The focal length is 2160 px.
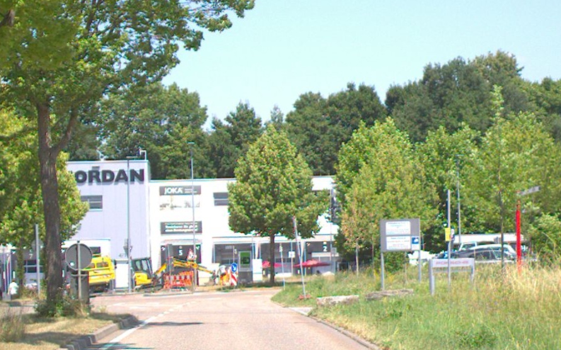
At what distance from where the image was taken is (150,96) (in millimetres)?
40524

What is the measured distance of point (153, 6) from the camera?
39.0m

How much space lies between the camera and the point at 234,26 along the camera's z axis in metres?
41.3

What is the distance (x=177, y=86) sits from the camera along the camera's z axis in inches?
1602

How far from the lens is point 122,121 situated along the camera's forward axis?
42.6 m

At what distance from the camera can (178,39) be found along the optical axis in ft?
140

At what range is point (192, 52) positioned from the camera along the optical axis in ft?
133

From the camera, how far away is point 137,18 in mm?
41411
